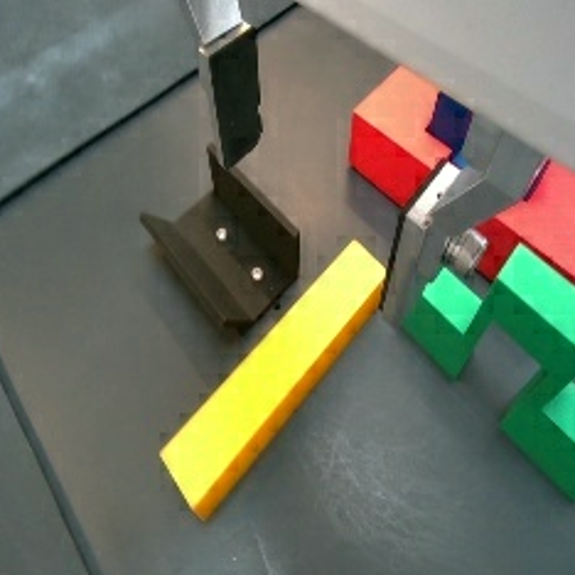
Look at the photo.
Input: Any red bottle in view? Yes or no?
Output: No
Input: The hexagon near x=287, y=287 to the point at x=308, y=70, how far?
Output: The camera can't see the hexagon from here.
